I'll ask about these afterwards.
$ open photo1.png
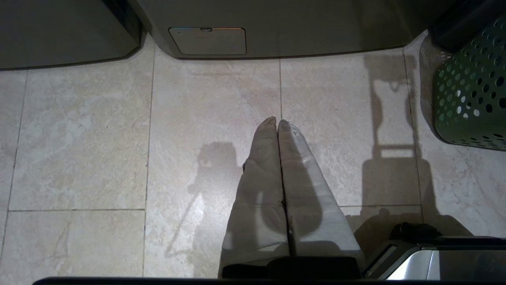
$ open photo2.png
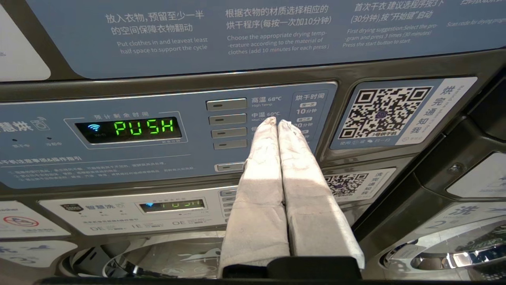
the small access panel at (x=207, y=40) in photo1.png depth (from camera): 57.8 centimetres
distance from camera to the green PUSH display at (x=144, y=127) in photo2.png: 19.0 centimetres
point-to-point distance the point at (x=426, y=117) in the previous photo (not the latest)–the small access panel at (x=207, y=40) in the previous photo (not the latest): 56.6 centimetres
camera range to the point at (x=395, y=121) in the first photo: 65.0 centimetres
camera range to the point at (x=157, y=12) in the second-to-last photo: 49.4 centimetres
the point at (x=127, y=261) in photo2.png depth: 60.5 centimetres
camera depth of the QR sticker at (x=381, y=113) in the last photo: 22.4 centimetres
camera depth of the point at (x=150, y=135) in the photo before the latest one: 63.4 centimetres
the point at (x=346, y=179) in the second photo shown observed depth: 31.9 centimetres
